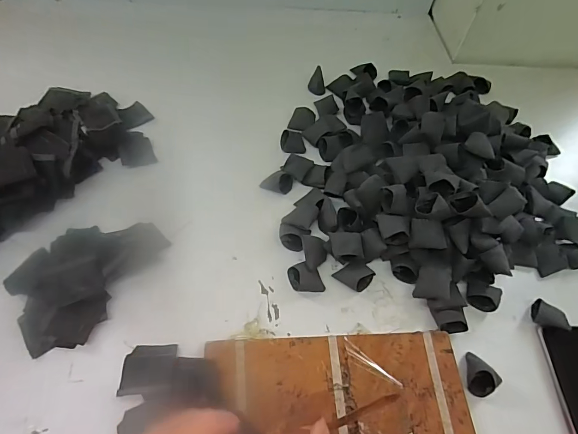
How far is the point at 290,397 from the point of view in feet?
1.23

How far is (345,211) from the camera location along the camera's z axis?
19.32 inches

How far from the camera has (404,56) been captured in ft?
2.32

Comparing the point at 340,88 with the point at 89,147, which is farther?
the point at 340,88

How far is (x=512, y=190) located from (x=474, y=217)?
0.210 feet

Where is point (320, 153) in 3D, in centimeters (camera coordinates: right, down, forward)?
(4.8, -9.7, 56.3)

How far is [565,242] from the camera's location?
509mm

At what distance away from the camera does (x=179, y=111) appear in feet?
1.98

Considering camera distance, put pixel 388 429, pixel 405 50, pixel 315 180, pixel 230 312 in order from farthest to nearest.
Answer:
pixel 405 50, pixel 315 180, pixel 230 312, pixel 388 429

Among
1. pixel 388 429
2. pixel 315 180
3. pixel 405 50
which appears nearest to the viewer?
pixel 388 429

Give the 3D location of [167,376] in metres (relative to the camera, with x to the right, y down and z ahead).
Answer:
(-0.127, 0.166, 0.384)

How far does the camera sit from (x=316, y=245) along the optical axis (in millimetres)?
450

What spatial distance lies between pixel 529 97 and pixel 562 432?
60.9cm

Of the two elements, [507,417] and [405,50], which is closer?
[507,417]

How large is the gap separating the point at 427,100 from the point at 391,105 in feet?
0.17

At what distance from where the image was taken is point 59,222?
46.8cm

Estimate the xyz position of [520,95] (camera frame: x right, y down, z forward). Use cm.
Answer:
(46.3, -24.2, 73.5)

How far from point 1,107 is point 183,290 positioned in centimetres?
44.0

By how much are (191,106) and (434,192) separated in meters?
0.41

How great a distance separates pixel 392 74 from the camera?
26.99 inches

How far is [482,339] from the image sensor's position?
43.7 centimetres

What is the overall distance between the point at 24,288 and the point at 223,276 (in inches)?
8.58

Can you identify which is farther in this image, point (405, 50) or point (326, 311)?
point (405, 50)
